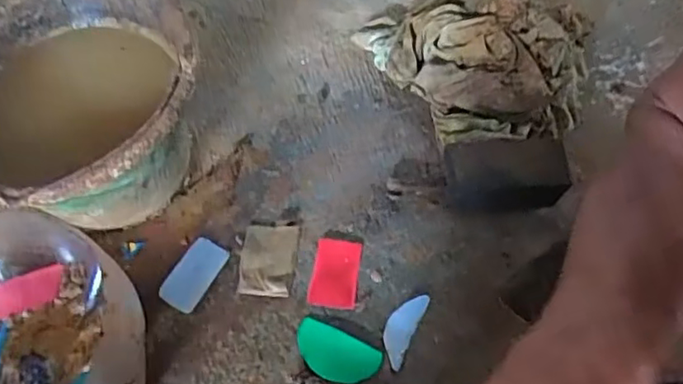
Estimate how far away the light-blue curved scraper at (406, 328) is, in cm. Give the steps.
Opposite edges: (426, 294), (392, 369)
True size ≈ 8.1 cm
Size in the image = √((426 − 392)² + (369 − 294)²) = 82 px
Focal length ≈ 600 px
Distance = focal length × true size / size in the image = 600 × 8.1 / 82 = 59.3 cm
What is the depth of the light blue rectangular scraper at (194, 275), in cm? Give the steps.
Opposite edges: (215, 242), (171, 306)
True size ≈ 8.0 cm
Size in the image = √((215 − 171)² + (306 − 242)²) = 78 px
Distance = focal length × true size / size in the image = 600 × 8.0 / 78 = 61.5 cm
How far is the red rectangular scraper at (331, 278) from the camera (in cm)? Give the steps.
Opposite edges: (339, 239), (329, 308)
True size ≈ 7.2 cm
Size in the image = √((339 − 329)² + (308 − 239)²) = 70 px
Distance = focal length × true size / size in the image = 600 × 7.2 / 70 = 61.7 cm
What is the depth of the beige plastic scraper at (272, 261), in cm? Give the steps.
Opposite edges: (268, 225), (268, 297)
True size ≈ 7.4 cm
Size in the image = 297 − 225 = 72 px
Distance = focal length × true size / size in the image = 600 × 7.4 / 72 = 61.7 cm
